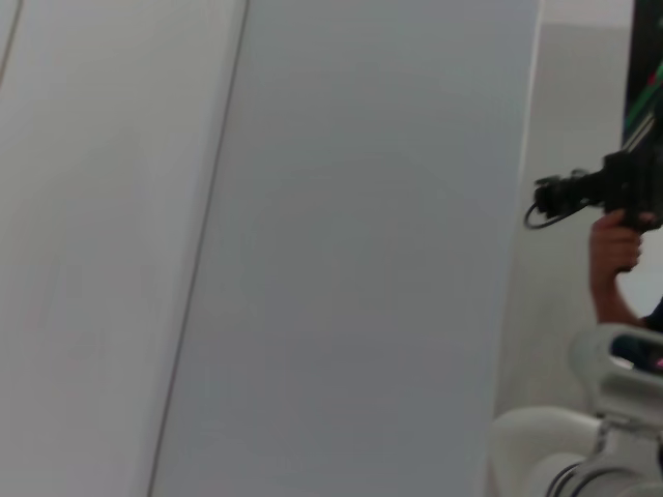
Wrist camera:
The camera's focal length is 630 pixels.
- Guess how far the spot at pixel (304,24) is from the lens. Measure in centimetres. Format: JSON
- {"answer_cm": 85.6}
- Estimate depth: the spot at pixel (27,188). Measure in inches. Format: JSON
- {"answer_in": 19.5}
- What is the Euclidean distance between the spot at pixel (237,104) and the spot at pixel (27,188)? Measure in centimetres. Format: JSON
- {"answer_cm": 40.1}
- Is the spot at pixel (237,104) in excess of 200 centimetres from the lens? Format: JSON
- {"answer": false}
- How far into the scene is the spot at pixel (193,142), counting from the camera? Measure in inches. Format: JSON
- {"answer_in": 30.3}
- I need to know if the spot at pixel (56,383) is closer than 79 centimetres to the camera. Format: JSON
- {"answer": true}
